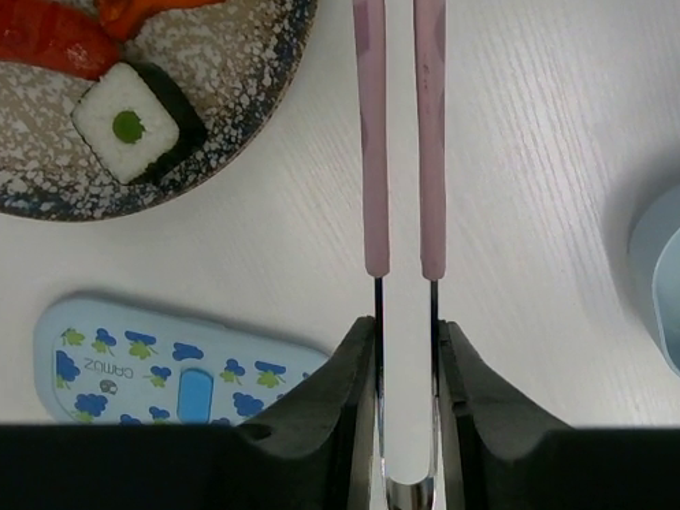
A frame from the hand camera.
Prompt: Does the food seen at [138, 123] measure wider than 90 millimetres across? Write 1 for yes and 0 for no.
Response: 0

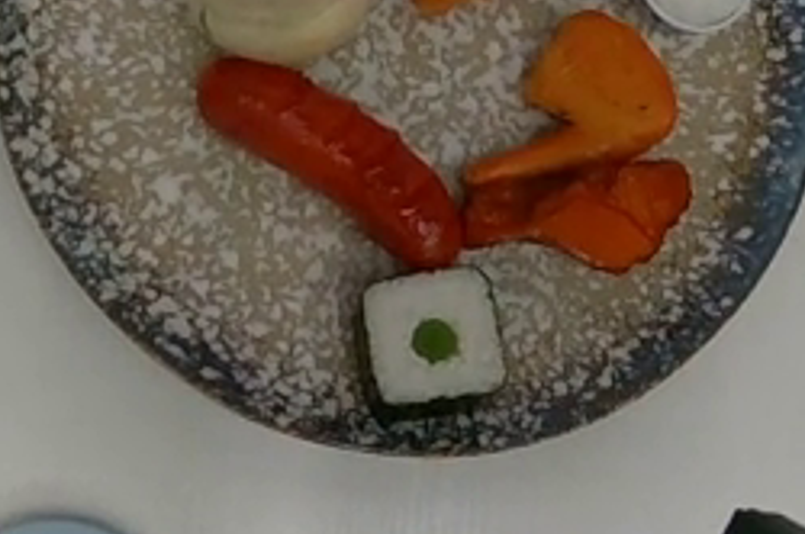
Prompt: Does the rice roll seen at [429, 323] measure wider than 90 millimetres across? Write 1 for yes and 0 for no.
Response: 0

